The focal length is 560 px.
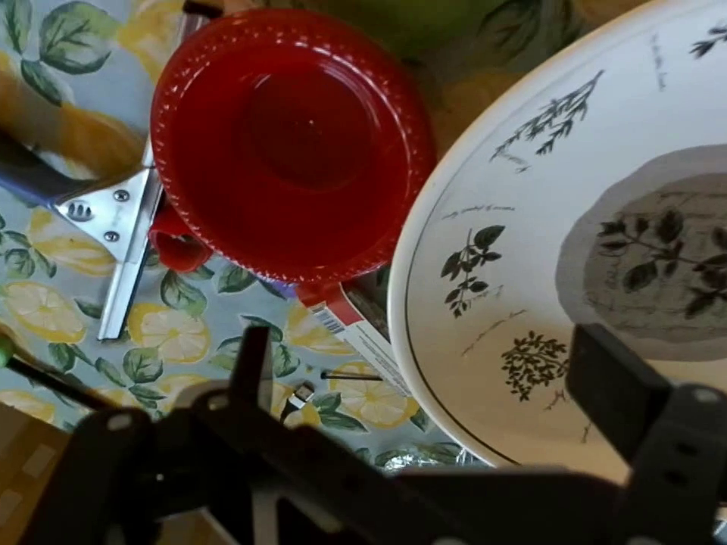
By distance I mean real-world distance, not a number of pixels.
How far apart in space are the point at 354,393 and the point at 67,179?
0.264 meters

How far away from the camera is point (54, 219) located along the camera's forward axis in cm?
39.2

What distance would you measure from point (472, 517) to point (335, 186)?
0.244 meters

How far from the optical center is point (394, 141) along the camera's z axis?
0.864ft

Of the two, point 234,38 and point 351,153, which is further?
point 351,153

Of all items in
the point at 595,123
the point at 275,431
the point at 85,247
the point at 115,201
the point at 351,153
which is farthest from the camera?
the point at 85,247

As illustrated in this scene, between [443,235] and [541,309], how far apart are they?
0.099 m

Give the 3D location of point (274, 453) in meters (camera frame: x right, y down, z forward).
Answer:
(-0.015, 0.030, 0.091)

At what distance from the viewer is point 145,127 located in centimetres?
33.3

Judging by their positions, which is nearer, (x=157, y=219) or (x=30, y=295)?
(x=157, y=219)

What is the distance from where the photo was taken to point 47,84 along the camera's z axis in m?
0.327

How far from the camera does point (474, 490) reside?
93 mm

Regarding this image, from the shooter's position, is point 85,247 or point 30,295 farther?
point 30,295

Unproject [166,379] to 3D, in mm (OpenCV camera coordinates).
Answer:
(-180, 98, 493)

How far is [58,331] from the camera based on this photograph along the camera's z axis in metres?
0.474

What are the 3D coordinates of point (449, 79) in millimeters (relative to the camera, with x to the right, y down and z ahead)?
(42, -96, 281)

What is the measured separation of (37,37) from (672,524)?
36.8cm

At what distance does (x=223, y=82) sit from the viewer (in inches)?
10.60

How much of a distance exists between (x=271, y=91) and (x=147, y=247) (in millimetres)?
162

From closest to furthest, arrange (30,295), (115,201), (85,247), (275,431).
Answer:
1. (275,431)
2. (115,201)
3. (85,247)
4. (30,295)

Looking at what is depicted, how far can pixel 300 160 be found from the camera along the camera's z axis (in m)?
0.311

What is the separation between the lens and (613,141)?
0.906ft

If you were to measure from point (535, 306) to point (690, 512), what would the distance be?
265 millimetres
